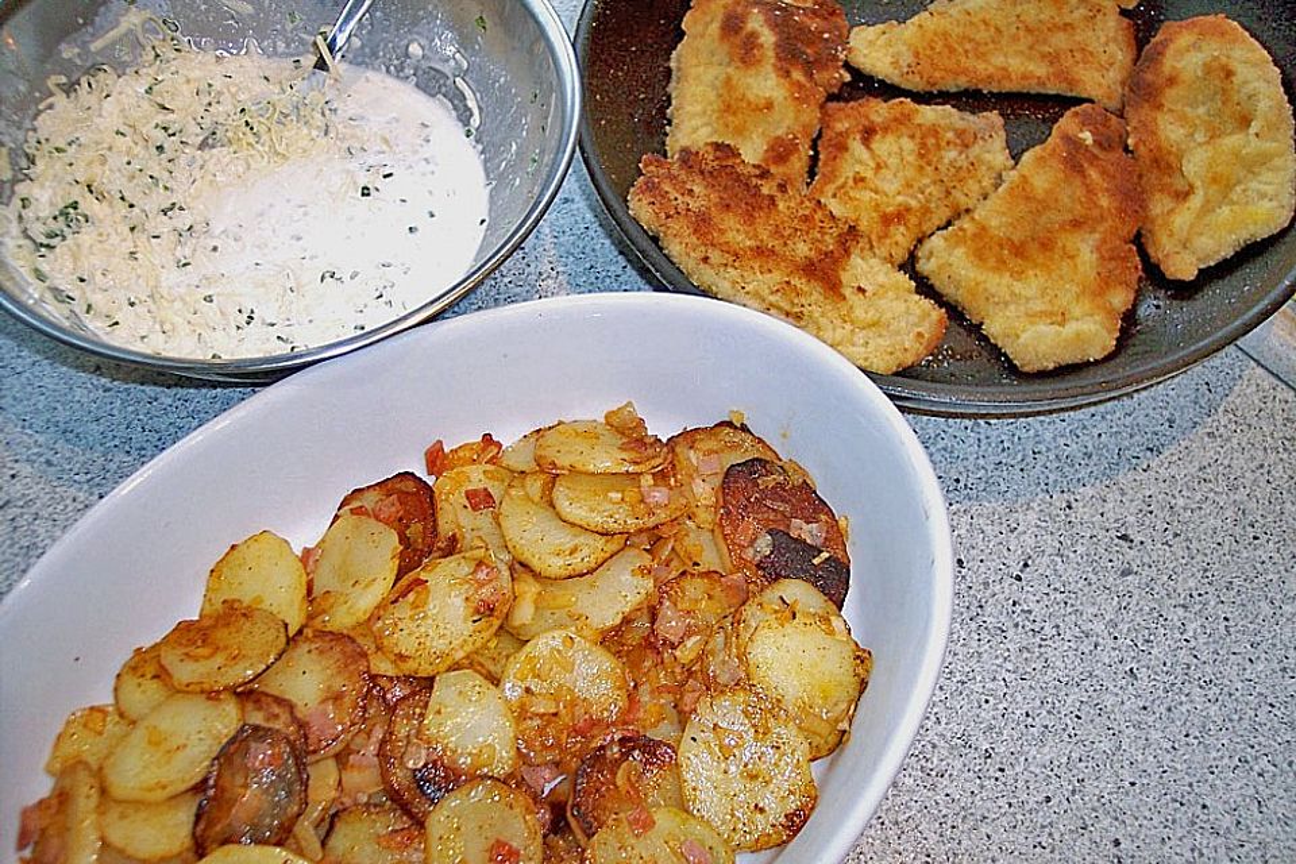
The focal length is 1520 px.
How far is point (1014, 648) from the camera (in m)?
0.504
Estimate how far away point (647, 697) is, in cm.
44.3
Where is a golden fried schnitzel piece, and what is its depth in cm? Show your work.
Position in the image: (783, 257)
Edge pixels: (640, 168), (934, 348)
Span in the image = sqrt((934 - 640)^2 + (348 - 168)^2) = 345 px
Physical span ≈ 12.5 cm
Distance from the camera = focal length * physical span / span in the image = 1520 * 12.5 / 345 = 55.1 cm
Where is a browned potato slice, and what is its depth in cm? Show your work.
Position in the image: (809, 668)
Edge pixels: (772, 586), (840, 740)
Span in the image = sqrt((840 - 772)^2 + (740 - 586)^2) = 168 px
Physical span ≈ 4.8 cm
Distance from the camera = focal length * physical span / span in the image = 1520 * 4.8 / 168 = 43.4 cm
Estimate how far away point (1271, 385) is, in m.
0.575
